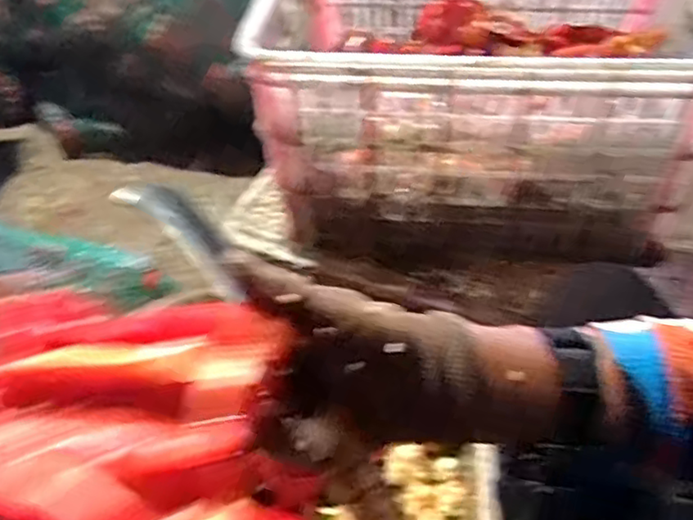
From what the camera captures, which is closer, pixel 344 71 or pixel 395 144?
pixel 344 71

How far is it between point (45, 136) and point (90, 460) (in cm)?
144.9

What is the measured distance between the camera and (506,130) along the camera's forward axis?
2.278ft

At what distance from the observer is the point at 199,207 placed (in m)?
1.310

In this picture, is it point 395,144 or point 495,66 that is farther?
point 395,144

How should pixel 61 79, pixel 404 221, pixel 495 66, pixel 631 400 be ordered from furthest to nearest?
pixel 61 79
pixel 404 221
pixel 495 66
pixel 631 400

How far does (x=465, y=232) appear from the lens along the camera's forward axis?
0.804 m

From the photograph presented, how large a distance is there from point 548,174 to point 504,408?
46.2cm

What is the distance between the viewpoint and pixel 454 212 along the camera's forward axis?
30.76 inches

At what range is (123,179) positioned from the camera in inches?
53.71

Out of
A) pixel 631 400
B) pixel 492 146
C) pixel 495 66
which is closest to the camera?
pixel 631 400

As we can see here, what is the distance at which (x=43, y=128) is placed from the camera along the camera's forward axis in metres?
1.511

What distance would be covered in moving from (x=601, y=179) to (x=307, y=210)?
34.8cm

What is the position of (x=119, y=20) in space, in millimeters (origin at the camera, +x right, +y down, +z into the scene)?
(-414, -438, 1186)

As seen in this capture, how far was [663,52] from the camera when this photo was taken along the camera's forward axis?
33.55 inches

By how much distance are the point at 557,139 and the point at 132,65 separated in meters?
0.896

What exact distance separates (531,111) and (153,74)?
86.0 centimetres

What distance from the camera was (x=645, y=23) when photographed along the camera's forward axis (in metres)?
0.912

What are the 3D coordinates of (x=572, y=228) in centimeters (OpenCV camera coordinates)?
(27.6, -3.8, 78.3)

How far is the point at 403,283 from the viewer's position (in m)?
0.822

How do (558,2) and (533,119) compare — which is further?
(558,2)

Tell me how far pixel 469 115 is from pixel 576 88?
0.361 feet

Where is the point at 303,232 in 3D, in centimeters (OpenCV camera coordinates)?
(-5.4, -3.5, 83.2)
